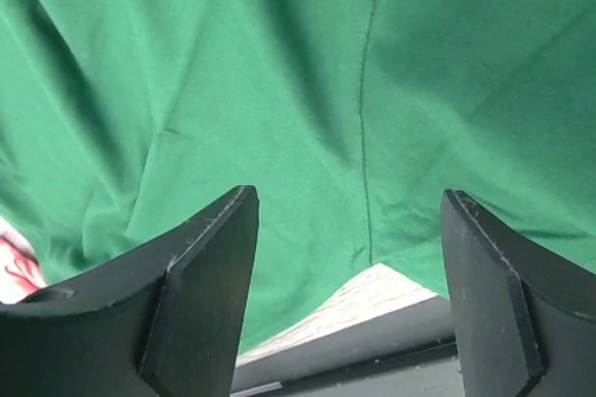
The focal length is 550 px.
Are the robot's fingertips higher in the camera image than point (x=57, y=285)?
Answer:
yes
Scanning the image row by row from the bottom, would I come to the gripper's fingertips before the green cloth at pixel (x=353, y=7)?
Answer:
yes
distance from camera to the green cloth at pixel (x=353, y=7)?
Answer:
8.3 in
